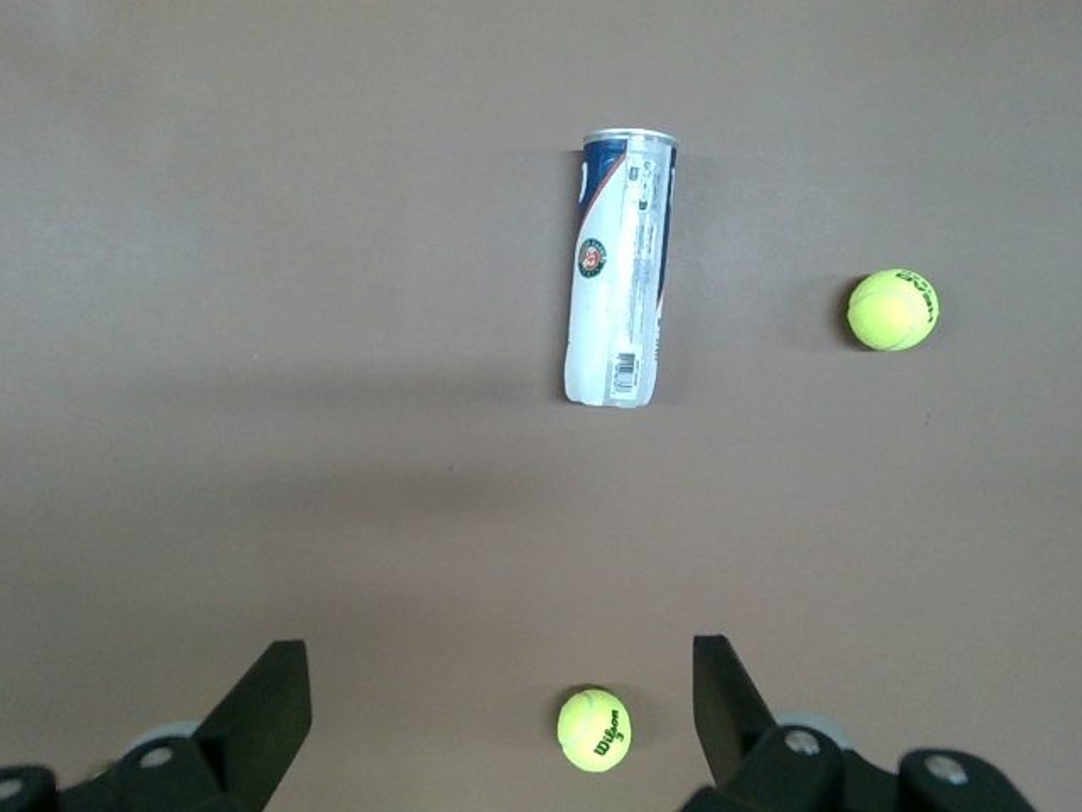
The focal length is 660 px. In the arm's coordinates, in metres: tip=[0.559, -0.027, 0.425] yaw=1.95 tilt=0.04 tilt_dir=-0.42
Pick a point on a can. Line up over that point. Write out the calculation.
Can: pixel (629, 168)
Where the gripper would land: (541, 407)
Error right in the picture ≈ 0.071 m
Error up in the picture ≈ 0.188 m
Picture right, in the arm's axes = (cos(yaw), sin(yaw)) = (cos(1.95), sin(1.95)) = (-0.370, 0.929)
Picture up, in the arm's axes = (-sin(yaw), cos(yaw)) = (-0.929, -0.370)
Move = error right * picture right + error up * picture up = 0.071 * (-0.370, 0.929) + 0.188 * (-0.929, -0.370) = (-0.201, -0.004) m
Goal = tip + move = (0.559, -0.027) + (-0.201, -0.004) = (0.358, -0.031) m
Distance to move = sqrt((-0.201)^2 + (-0.004)^2) = 0.201 m
Already lined up (within 0.02 m)? 0.201 >= 0.02, so no
